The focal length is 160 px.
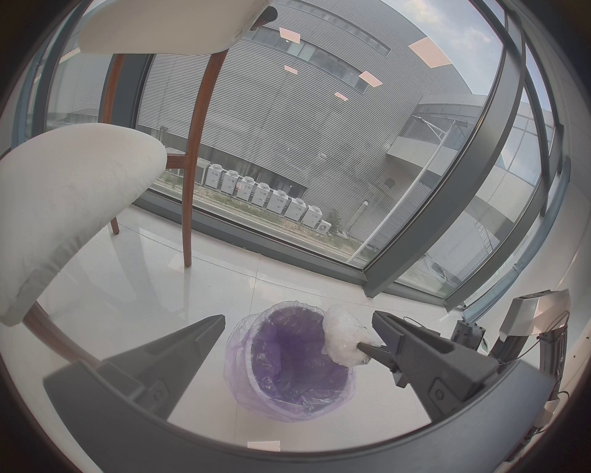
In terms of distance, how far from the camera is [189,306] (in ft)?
1.326

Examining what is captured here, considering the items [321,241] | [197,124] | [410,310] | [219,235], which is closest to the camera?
[197,124]

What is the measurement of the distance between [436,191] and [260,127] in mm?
833

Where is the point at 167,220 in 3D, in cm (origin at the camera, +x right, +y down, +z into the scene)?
(-55.5, -7.0, 57.3)

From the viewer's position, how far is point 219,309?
44.8cm

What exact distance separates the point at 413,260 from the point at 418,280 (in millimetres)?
610

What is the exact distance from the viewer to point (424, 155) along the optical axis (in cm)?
52.9

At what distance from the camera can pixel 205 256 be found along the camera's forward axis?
56.0 cm

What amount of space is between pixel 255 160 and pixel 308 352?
650 mm

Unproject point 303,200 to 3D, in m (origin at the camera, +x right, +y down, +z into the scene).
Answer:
(0.032, -0.153, 0.671)

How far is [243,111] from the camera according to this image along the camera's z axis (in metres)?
0.456

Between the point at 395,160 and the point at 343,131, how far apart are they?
9.95 inches

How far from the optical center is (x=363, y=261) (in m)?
0.876

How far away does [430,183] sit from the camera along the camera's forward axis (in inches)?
23.59

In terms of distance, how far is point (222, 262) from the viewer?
582mm

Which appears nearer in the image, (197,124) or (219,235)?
(197,124)

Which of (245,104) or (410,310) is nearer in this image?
(245,104)

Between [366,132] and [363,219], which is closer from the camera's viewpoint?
[366,132]

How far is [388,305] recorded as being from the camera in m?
0.881

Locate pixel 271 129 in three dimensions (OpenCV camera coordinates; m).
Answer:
(-0.087, -0.383, 0.502)

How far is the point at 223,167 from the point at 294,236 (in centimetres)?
43.9

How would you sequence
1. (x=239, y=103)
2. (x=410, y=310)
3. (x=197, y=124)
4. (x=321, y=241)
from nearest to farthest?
1. (x=197, y=124)
2. (x=239, y=103)
3. (x=321, y=241)
4. (x=410, y=310)

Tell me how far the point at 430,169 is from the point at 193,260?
3.518 ft
